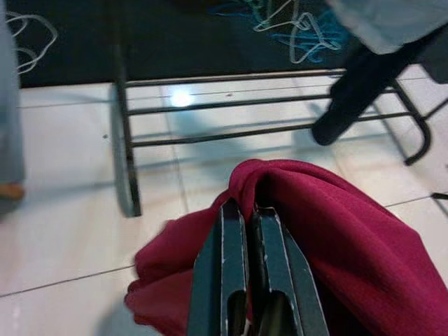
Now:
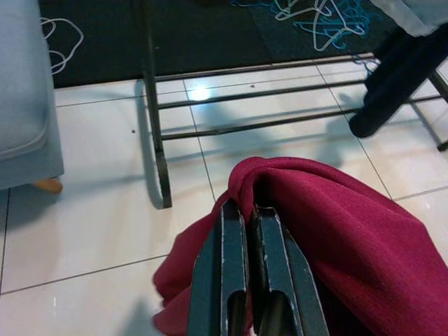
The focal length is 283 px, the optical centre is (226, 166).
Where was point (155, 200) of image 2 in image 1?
[124, 208]
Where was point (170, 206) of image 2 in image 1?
[140, 214]
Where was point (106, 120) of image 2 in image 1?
[76, 124]
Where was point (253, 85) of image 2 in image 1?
[230, 94]
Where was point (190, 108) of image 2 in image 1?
[165, 115]
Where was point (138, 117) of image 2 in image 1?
[111, 122]
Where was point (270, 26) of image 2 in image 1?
[248, 37]
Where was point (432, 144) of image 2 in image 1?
[400, 158]
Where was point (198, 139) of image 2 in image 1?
[171, 147]
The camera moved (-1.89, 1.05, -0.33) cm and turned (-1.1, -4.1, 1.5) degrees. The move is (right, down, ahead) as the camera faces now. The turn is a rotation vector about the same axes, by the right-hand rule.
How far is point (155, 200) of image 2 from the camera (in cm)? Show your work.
Same point in image 1: (124, 208)
Lens distortion: small
Without the rotation = (124, 208) rotated by (1.1, 4.1, -1.5) degrees = (148, 204)
Shift in x = 148 − 155 = -7 px, too small to triangulate
Depth ≈ 77.9 cm
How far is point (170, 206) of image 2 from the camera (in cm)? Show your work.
Same point in image 1: (140, 214)
Lens distortion: small
Without the rotation = (140, 214) rotated by (1.1, 4.1, -1.5) degrees = (163, 210)
Shift in x = 163 − 170 = -7 px, too small to triangulate
Depth ≈ 76.6 cm
